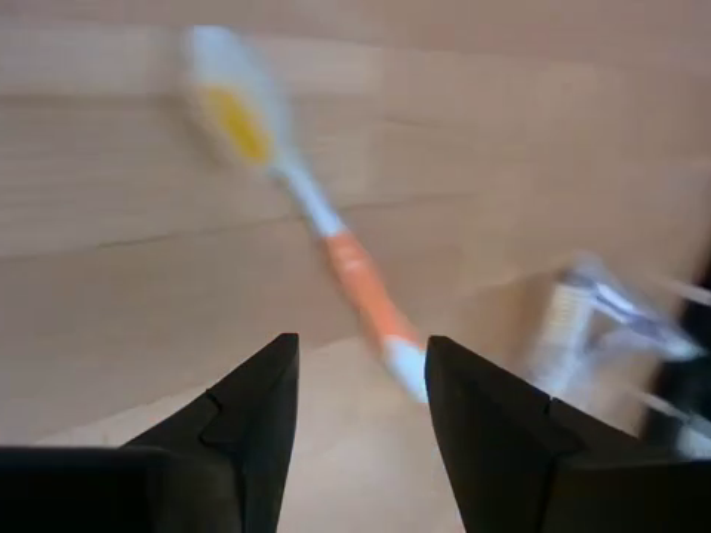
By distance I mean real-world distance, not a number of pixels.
Give an estimate of the distance between the point at (520,384) and the point at (559,410).
1.0 cm
If I'm looking through this camera, how far away is the point at (588,242)?
It's about 26.8 cm away.
From the camera, how far is the point at (600,357)?
34.2 cm or so.
Between the point at (251,122) and the point at (559,410), which is nearer the lens?
Pretty sure it's the point at (559,410).
Is the point at (299,510) nearer than 10 cm to the camera or not?
no
From the camera, how far is the point at (520,384)?
The point at (520,384) sits about 8.2 cm away.
